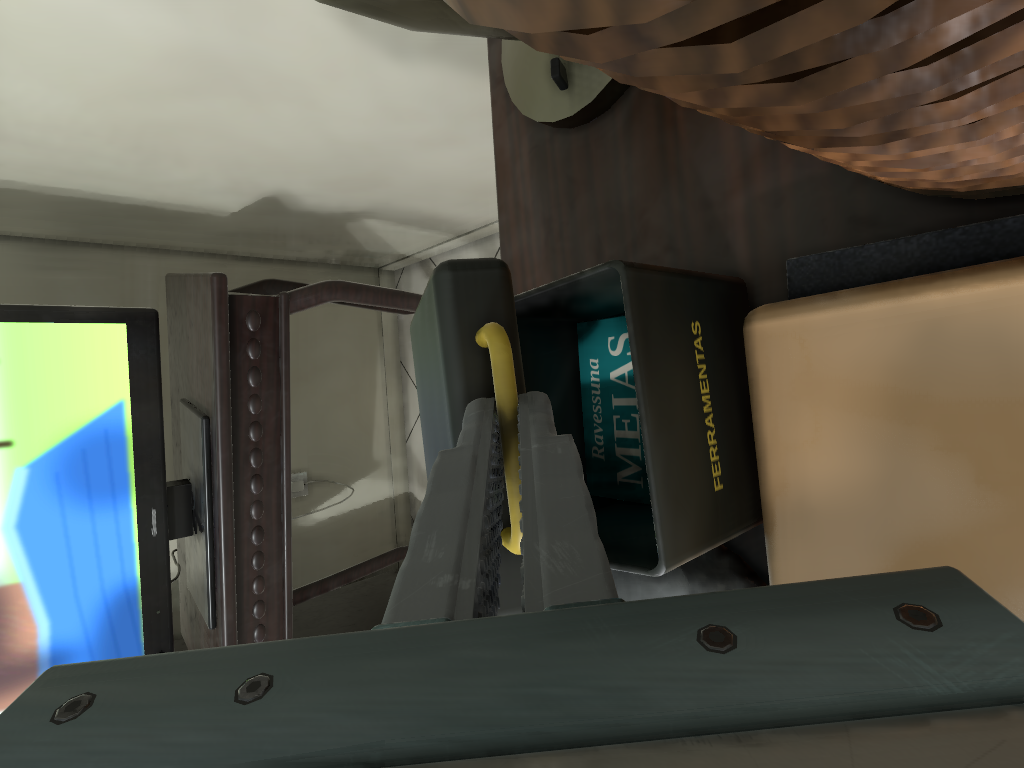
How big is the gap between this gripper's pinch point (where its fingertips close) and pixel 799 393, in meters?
0.143

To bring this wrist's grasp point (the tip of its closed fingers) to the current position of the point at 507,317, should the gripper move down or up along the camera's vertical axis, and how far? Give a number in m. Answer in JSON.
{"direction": "up", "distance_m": 0.043}

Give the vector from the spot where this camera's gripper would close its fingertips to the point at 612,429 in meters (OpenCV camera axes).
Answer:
(0.069, 0.016, 0.164)

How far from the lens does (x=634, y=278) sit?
0.256 metres

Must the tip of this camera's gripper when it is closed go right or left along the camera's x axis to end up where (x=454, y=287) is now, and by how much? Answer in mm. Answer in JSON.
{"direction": "left", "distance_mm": 23}

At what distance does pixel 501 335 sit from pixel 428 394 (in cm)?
9.2

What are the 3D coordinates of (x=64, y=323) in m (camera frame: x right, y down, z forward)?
(-0.803, -0.108, 0.971)

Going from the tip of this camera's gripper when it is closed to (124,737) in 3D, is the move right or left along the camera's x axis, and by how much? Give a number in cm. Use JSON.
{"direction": "left", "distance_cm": 4.6}

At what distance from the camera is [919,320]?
0.712 ft

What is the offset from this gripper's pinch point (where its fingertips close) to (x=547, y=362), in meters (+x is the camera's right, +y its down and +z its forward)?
(0.026, -0.031, 0.182)

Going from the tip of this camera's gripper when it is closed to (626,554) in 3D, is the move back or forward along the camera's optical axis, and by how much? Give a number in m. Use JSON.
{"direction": "forward", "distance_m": 0.071}

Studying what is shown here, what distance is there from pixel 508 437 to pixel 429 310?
0.078 meters

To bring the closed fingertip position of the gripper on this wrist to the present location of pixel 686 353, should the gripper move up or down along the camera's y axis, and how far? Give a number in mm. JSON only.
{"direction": "up", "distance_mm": 31}

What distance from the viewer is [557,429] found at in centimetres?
38.9

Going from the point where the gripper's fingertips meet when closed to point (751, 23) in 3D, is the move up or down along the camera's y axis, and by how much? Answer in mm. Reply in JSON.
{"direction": "up", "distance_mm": 78}

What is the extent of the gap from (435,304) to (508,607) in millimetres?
124

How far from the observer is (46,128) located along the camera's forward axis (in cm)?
89.2

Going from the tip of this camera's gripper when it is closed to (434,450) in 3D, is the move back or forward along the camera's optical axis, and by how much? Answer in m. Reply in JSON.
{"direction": "forward", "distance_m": 0.069}

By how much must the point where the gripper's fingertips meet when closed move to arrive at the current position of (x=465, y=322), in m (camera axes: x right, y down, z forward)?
(-0.018, -0.040, 0.009)

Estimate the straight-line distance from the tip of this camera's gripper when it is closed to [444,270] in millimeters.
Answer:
67
